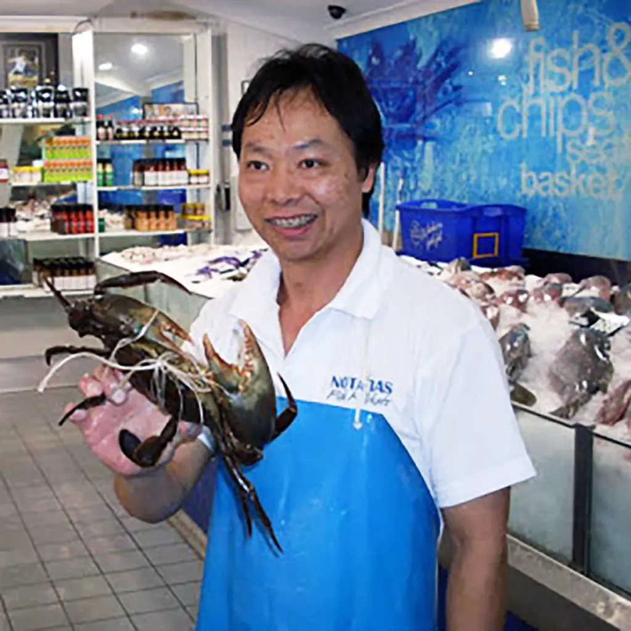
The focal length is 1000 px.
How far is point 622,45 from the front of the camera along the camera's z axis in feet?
17.7

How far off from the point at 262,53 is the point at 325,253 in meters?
6.94

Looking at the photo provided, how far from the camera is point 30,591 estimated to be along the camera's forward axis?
395 centimetres

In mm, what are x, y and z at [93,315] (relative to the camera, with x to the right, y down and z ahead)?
(-336, 0, 1510)

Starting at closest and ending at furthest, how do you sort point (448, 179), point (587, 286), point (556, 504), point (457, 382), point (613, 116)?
point (457, 382) → point (556, 504) → point (587, 286) → point (613, 116) → point (448, 179)

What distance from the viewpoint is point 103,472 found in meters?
5.45

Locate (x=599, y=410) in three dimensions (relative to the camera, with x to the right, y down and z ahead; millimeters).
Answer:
(754, 251, 2646)

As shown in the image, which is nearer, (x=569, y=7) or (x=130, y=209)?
(x=569, y=7)

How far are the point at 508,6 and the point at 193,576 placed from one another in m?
4.10

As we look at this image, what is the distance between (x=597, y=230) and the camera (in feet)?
18.7

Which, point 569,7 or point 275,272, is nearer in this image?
point 275,272

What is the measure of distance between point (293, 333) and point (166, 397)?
32cm

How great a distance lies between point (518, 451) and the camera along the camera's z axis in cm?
154

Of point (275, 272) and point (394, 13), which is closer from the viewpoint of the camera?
point (275, 272)

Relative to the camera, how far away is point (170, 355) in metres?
1.47

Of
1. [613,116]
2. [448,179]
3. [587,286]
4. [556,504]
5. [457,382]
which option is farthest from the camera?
[448,179]

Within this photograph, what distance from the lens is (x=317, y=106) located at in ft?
5.24

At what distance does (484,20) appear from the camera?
6.54 m

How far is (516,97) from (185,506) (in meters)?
3.34

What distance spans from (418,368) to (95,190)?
6.52 metres

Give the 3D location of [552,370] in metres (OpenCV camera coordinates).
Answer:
(0.68, 0.16, 2.86)

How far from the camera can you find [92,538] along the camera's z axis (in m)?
4.50

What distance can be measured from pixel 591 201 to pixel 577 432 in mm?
3603
